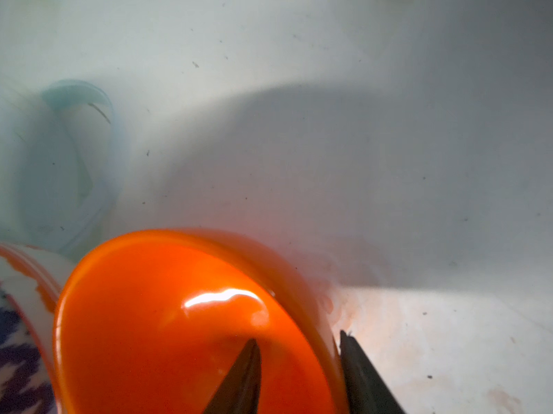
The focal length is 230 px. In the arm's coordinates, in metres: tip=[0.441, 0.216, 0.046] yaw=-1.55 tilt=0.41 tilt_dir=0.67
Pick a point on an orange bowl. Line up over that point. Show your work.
Orange bowl: at (221, 302)
Spot straight below the gripper: (310, 307)
Gap right in the picture ~ -0.040 m
Gap up in the picture ~ 0.007 m
Picture right, in the arm's axes = (cos(yaw), sin(yaw)) = (cos(-1.55), sin(-1.55)) = (0.021, -1.000)
Picture up, in the arm's axes = (-sin(yaw), cos(yaw)) = (1.000, 0.021)
Move = gap right * picture right + gap up * picture up = -0.040 * (0.021, -1.000) + 0.007 * (1.000, 0.021) = (0.006, 0.040) m
New position = tip + move = (0.441, 0.216) + (0.006, 0.040) = (0.447, 0.256) m
Length of the move = sqrt(0.006**2 + 0.040**2) = 0.040 m
Lined up to begin with (within 0.02 m)? 0.040 >= 0.02, so no
